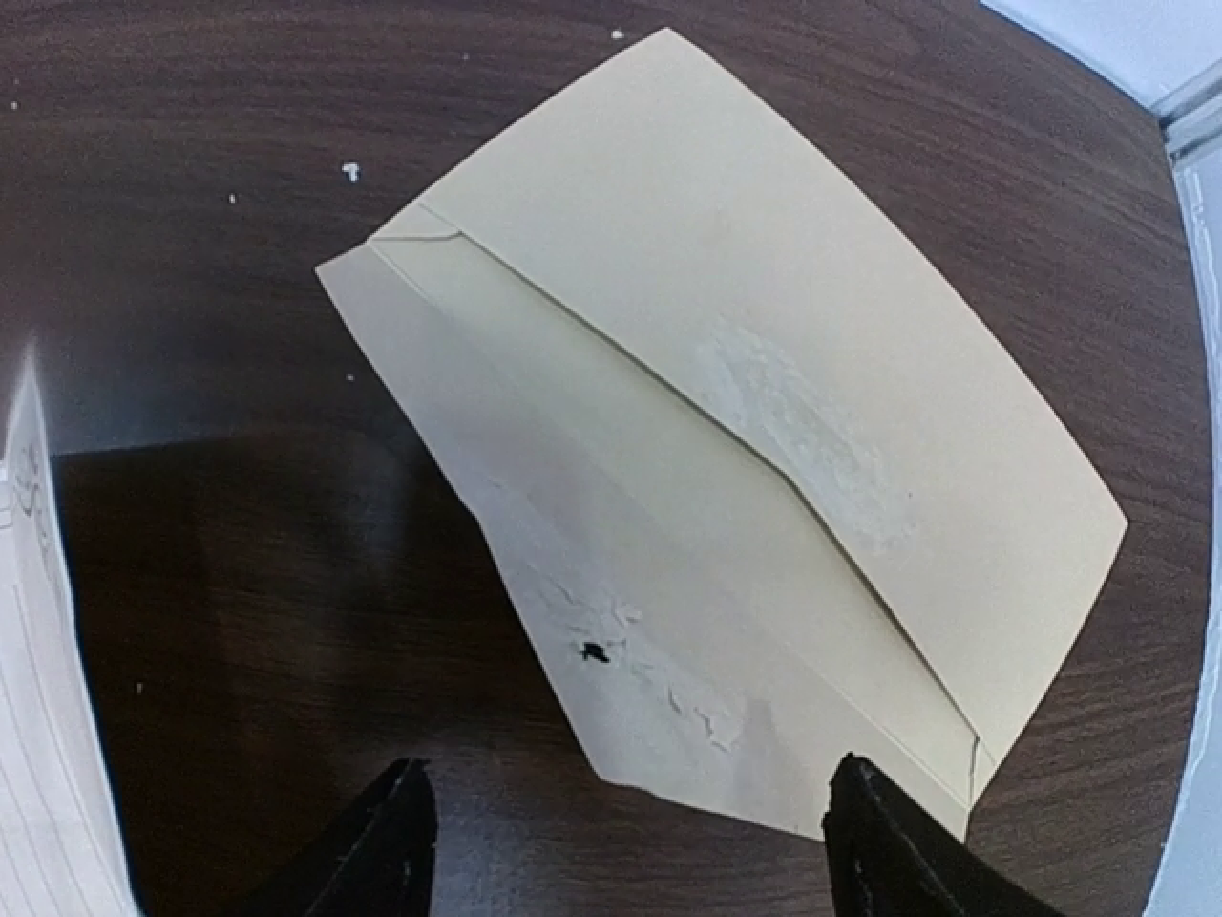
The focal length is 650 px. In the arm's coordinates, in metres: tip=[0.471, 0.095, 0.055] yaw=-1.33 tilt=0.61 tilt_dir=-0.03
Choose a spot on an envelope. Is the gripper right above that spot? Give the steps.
Envelope: pixel (799, 533)
Where the gripper would land: (592, 732)
Gap right in the image ≈ 0.050 m
Gap up in the image ≈ 0.044 m
Image right, in the arm's axes = (cos(yaw), sin(yaw)) = (cos(-1.33), sin(-1.33)) = (0.238, -0.971)
Image up, in the arm's axes = (-sin(yaw), cos(yaw)) = (0.971, 0.238)
Move = gap right × image right + gap up × image up = 0.050 × (0.238, -0.971) + 0.044 × (0.971, 0.238) = (0.055, -0.038) m
New position = tip + move = (0.471, 0.095) + (0.055, -0.038) = (0.526, 0.057) m
Distance to move = √(0.055² + (-0.038)²) = 0.067 m
Lined up (within 0.02 m)? 0.067 ≥ 0.02, so no
